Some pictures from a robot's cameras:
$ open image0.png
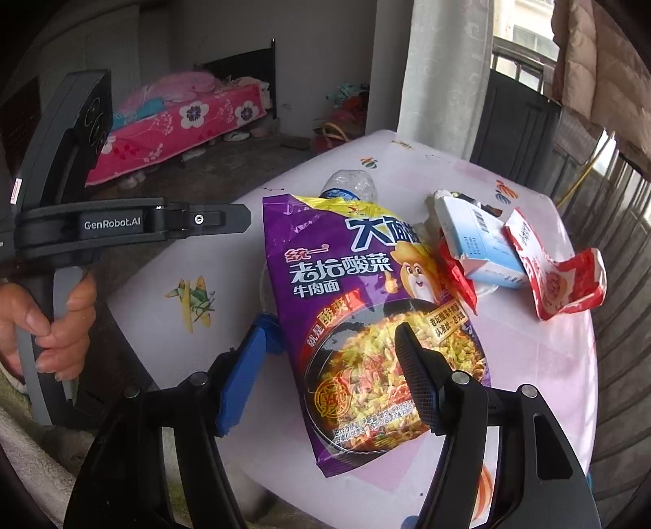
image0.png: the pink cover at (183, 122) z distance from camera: 141.0 centimetres
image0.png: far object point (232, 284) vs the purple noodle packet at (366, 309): point (232, 284)
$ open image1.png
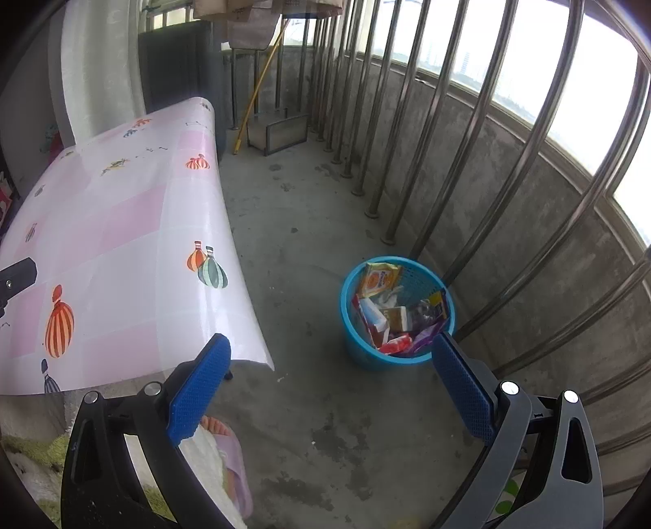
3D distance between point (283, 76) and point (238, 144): 62.9 centimetres
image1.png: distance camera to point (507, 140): 46.6 centimetres
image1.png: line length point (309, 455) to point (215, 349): 56.1 centimetres
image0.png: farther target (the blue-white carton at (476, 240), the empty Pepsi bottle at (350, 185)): the empty Pepsi bottle
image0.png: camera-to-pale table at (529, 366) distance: 18.5 centimetres
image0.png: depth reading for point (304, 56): 153.5 centimetres
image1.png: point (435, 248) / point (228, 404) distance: 82.9 centimetres
